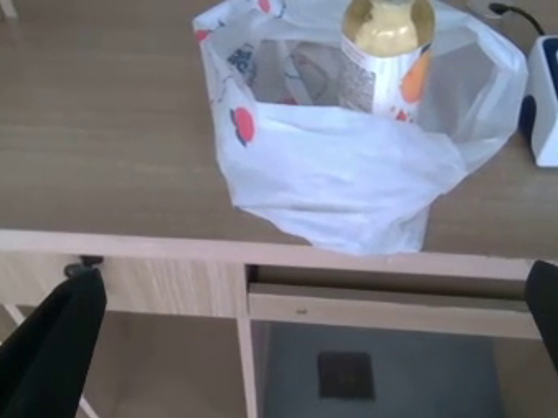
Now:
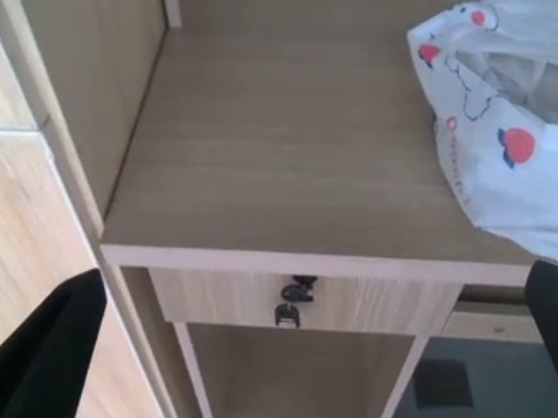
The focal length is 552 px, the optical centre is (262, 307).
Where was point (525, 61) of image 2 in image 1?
[328, 49]
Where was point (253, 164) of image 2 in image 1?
[45, 148]
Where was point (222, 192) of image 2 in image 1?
[7, 174]
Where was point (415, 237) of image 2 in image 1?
[179, 216]
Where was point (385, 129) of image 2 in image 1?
[183, 115]
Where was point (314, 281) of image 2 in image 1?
[102, 261]
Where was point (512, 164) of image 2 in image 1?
[244, 142]
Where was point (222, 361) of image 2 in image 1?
[108, 350]
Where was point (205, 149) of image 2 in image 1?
[4, 134]
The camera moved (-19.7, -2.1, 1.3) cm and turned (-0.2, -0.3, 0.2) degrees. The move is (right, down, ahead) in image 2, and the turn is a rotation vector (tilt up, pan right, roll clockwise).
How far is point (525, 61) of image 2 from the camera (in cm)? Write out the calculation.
Match in image 1: (328, 49)
Lens distortion: small
Without the rotation = (328, 49) rotated by (0.2, 0.3, -0.2) degrees = (330, 46)
Shift in x = 330 - 525 = -195 px
Pixels from centre = 330 - 262 = 68 px
Depth = (focal length × move right - pixels from centre × move ahead) / shift = (552 × (-19.7) - 68 × 1.3) / (-195) = (-10874.4 - 88.4) / (-195) = -10962.8 / (-195) = 56.2 cm
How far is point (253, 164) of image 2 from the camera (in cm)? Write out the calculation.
Match in image 1: (45, 148)
Lens distortion: small
Without the rotation = (45, 148) rotated by (0.2, 0.3, -0.2) degrees = (48, 147)
Shift in x = 48 - 253 = -205 px
Pixels from centre = 48 - 262 = -214 px
Depth = (focal length × move right - pixels from centre × move ahead) / shift = (552 × (-19.7) - (-214) × 1.3) / (-205) = (-10874.4 - (-278.2)) / (-205) = -10596.2 / (-205) = 51.7 cm
